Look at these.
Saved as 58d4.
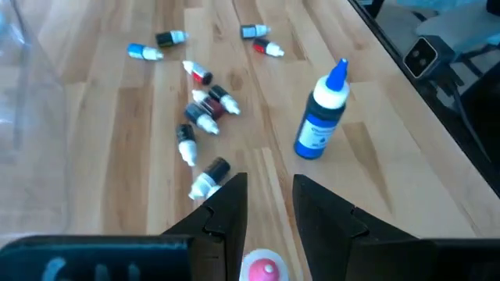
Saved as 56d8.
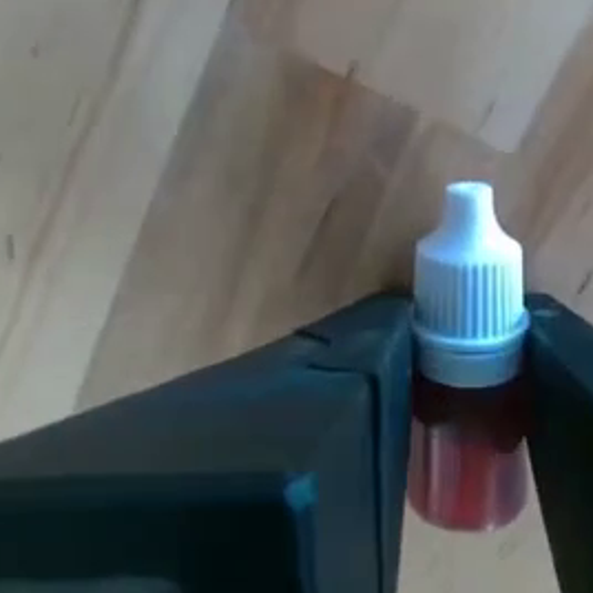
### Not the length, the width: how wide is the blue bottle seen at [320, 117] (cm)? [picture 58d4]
3.2

